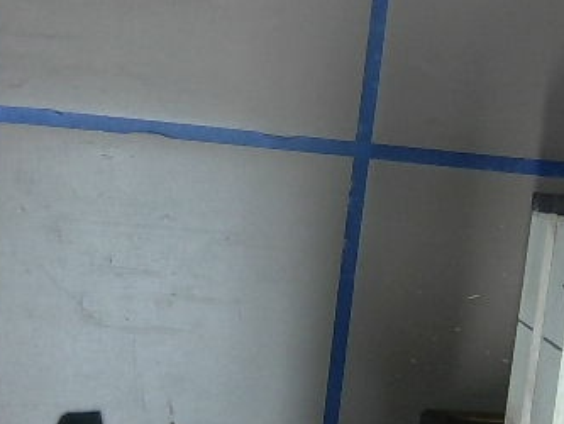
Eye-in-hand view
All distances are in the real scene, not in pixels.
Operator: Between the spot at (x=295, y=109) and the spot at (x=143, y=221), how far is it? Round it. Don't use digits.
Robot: twelve centimetres
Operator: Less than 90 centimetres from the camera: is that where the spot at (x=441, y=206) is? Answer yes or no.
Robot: yes
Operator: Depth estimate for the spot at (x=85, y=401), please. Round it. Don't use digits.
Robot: fifty-two centimetres
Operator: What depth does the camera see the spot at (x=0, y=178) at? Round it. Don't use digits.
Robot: fifty centimetres
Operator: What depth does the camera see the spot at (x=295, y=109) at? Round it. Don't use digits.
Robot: forty-nine centimetres
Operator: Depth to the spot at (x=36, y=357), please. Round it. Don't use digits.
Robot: fifty-one centimetres
